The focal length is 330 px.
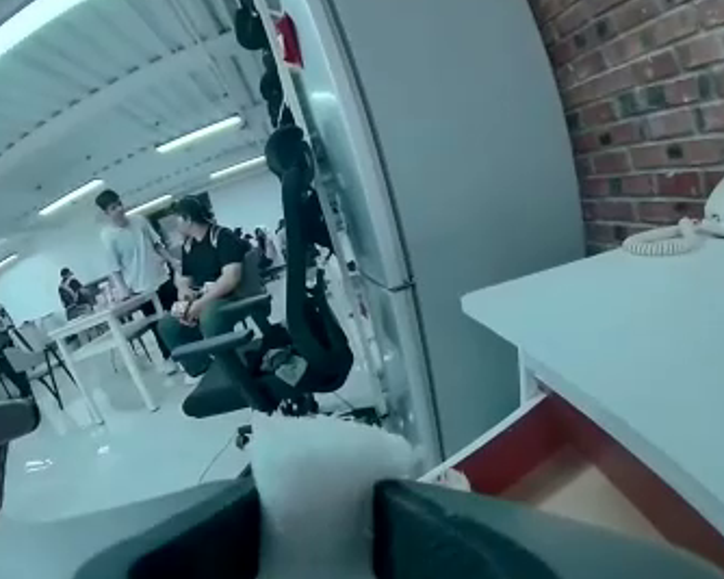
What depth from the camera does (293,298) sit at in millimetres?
898

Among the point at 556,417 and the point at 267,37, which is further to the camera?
the point at 267,37

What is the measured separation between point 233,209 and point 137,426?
9.382ft

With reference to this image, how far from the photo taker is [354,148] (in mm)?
636

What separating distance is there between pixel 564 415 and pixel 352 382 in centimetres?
136.8

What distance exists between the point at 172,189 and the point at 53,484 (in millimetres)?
3428

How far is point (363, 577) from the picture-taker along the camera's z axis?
0.08 metres

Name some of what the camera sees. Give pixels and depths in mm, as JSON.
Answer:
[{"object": "drawer", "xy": [579, 467], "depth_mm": 335}]

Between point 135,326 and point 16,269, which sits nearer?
point 135,326

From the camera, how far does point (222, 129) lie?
356.0cm

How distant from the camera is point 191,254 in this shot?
6.663 ft

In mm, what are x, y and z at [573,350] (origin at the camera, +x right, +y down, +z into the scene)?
(152, 40, 214)

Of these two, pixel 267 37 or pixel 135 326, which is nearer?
pixel 267 37

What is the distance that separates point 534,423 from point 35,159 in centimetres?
458.4

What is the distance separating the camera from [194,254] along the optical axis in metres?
2.02

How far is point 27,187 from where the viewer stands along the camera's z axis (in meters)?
2.82

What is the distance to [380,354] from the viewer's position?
1.15 m

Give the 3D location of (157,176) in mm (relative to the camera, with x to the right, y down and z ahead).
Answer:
(-2478, -1456, 3497)
